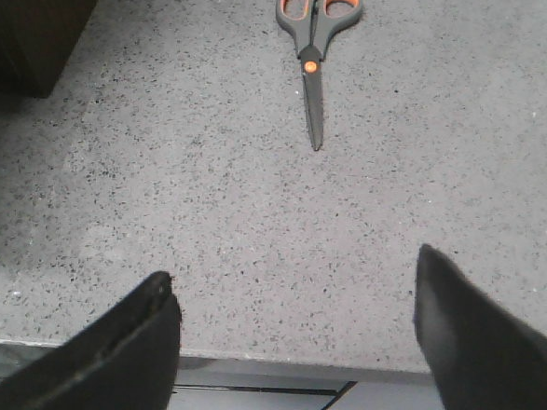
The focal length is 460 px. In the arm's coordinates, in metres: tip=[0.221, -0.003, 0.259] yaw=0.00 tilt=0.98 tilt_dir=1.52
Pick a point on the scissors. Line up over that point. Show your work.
Scissors: pixel (313, 30)
Spot straight below the gripper: (280, 408)
Offset right in the picture ≈ 0.027 m
Offset up in the picture ≈ 0.298 m
Picture right, in the arm's axes = (cos(yaw), sin(yaw)) = (cos(0.00), sin(0.00)) = (1.000, 0.000)
Picture up, in the arm's axes = (-sin(yaw), cos(yaw)) = (0.000, 1.000)
Move = offset right * picture right + offset up * picture up = 0.027 * (1.000, 0.000) + 0.298 * (0.000, 1.000) = (0.027, 0.298) m
Goal = tip + move = (0.221, -0.003) + (0.027, 0.298) = (0.248, 0.295) m
Distance to move = sqrt(0.027^2 + 0.298^2) = 0.299 m
Already lined up (within 0.02 m)? 0.299 >= 0.02, so no
